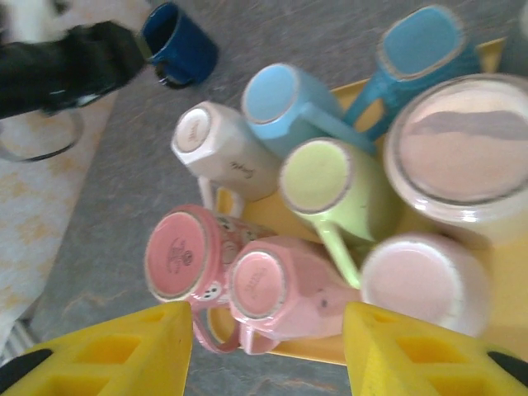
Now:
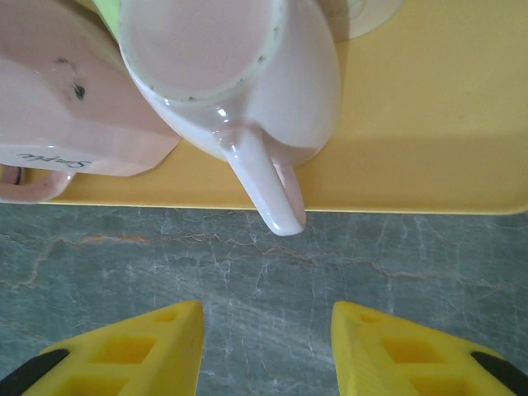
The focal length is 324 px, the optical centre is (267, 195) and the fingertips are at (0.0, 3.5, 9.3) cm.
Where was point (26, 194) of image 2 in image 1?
[258, 347]
